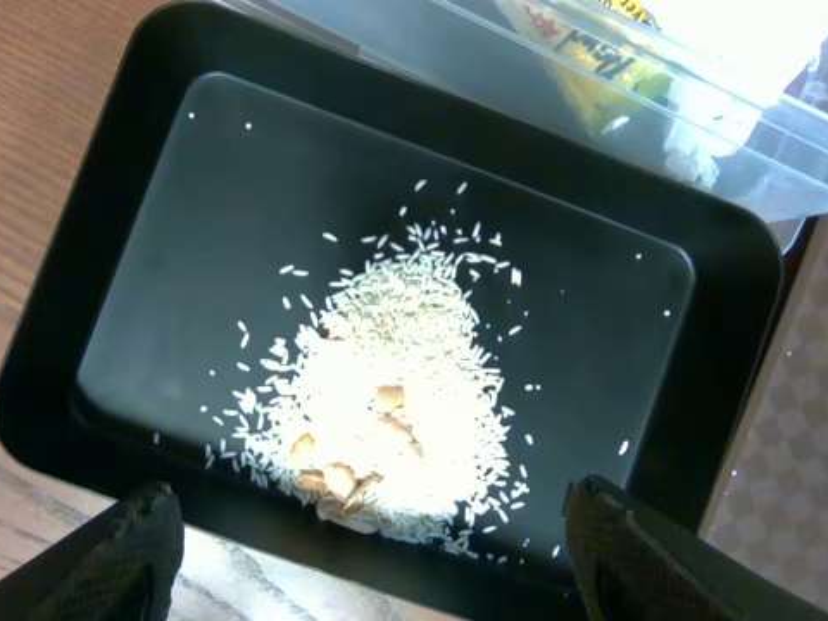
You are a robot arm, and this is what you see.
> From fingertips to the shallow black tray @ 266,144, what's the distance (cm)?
Estimated at 19.1 centimeters.
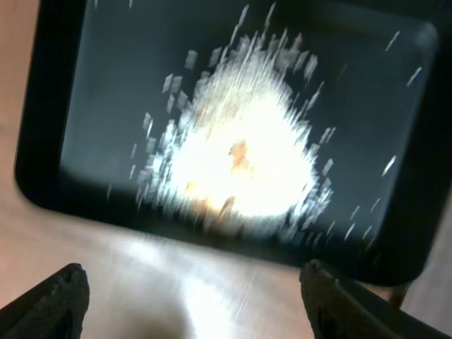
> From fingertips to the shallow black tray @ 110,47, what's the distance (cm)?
Estimated at 18.4 centimeters.
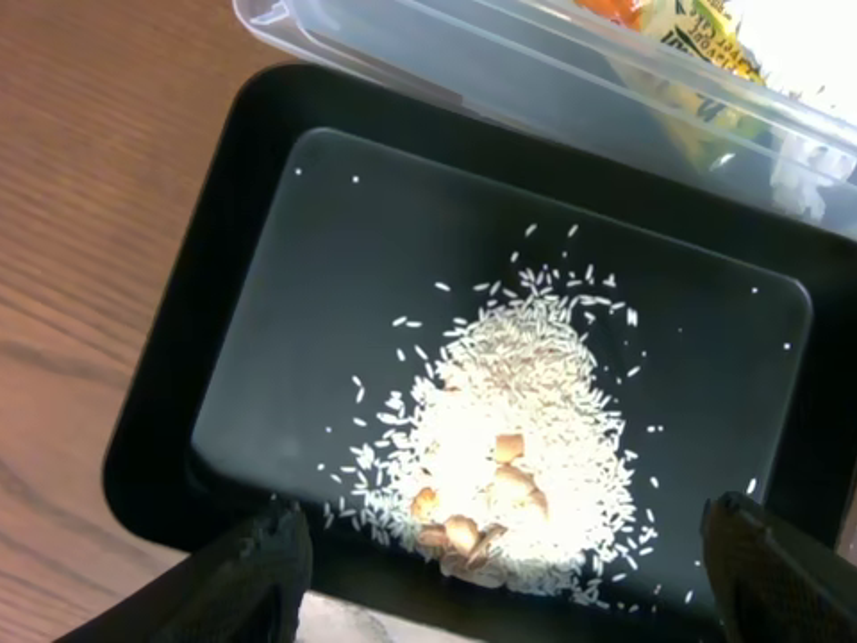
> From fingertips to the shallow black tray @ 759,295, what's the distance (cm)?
Estimated at 21.0 centimeters.
